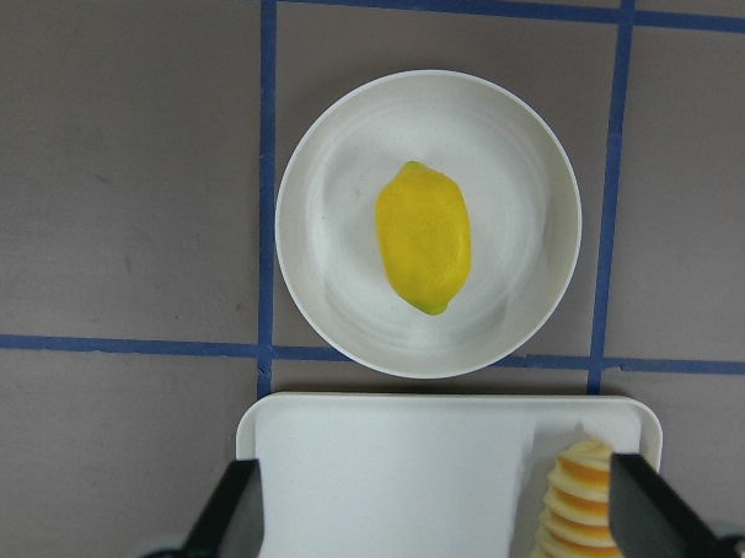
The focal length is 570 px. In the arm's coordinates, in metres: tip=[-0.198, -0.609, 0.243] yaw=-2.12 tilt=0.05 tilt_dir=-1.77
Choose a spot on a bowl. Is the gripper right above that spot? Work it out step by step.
Bowl: at (454, 122)
Where the gripper would land: (391, 314)
Offset right in the image: about 0.044 m
Offset up in the image: about 0.129 m
Image right, in the arm's axes = (cos(yaw), sin(yaw)) = (cos(-2.12), sin(-2.12)) = (-0.522, -0.853)
Image up, in the arm's axes = (-sin(yaw), cos(yaw)) = (0.853, -0.522)
Move = offset right * image right + offset up * image up = 0.044 * (-0.522, -0.853) + 0.129 * (0.853, -0.522) = (0.087, -0.105) m
Goal = tip + move = (-0.198, -0.609) + (0.087, -0.105) = (-0.111, -0.714) m
Distance to move = sqrt(0.087^2 + (-0.105)^2) = 0.136 m
Lined up (within 0.02 m)? 0.136 >= 0.02, so no
